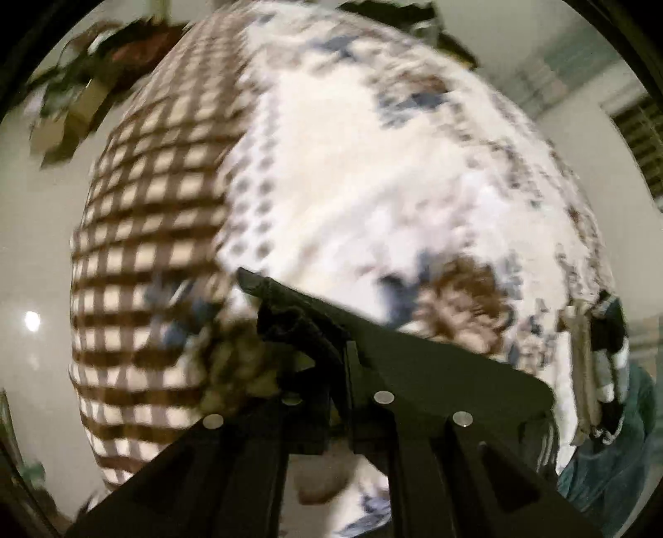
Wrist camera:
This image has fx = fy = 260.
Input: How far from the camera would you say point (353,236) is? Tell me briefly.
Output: 0.233 m or so.
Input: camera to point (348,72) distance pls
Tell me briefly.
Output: The camera is 0.293 m from point (348,72).
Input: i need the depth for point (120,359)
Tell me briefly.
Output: Around 0.152 m.
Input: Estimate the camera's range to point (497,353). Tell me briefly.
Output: The camera is 0.284 m from point (497,353).
